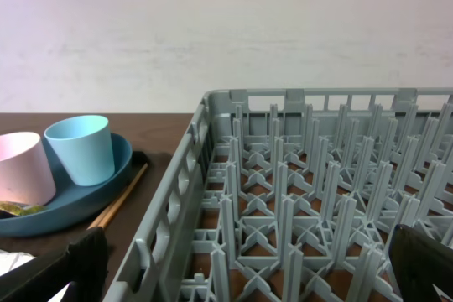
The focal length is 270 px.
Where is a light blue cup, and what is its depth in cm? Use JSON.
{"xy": [92, 147], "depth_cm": 34.9}
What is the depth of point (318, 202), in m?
0.360
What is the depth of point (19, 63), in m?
0.584
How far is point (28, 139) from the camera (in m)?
0.341
